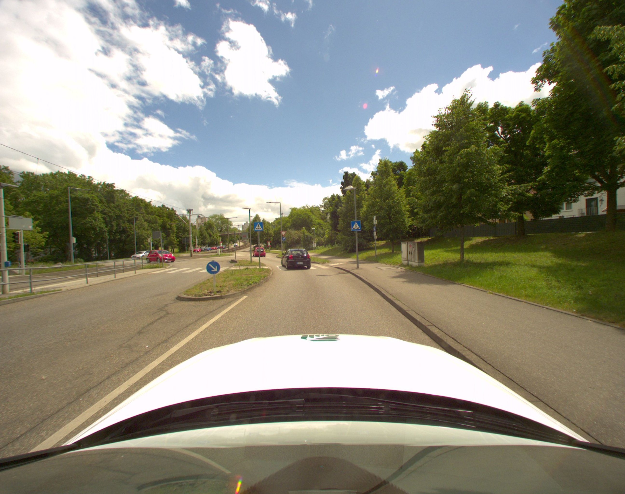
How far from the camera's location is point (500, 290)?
5.98m

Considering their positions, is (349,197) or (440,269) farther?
(349,197)

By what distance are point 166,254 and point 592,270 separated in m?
32.2

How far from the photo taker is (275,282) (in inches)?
393

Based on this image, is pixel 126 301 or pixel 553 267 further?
pixel 553 267

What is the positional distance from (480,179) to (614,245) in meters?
6.81

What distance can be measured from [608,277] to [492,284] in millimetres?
2642

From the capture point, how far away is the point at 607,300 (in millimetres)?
4448

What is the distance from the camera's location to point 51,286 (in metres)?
10.3

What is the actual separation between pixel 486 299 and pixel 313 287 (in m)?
5.26

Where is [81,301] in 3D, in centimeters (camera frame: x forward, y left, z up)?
(702, 708, -164)

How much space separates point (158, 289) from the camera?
901 cm

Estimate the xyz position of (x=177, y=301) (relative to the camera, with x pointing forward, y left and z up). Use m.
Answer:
(6.70, 3.99, -1.59)

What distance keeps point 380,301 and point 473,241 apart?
64.2ft

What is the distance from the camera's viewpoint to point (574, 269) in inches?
291

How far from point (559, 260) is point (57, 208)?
189 feet

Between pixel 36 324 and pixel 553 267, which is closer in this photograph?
pixel 36 324

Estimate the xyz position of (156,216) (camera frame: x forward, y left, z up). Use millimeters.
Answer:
(60202, 41273, 7313)

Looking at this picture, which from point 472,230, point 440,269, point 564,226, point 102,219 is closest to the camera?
point 440,269

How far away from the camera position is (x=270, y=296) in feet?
23.4

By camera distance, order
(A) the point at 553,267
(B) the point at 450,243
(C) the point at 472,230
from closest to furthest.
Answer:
1. (A) the point at 553,267
2. (B) the point at 450,243
3. (C) the point at 472,230

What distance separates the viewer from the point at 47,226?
3628 centimetres

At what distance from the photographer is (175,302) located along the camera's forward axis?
21.7ft
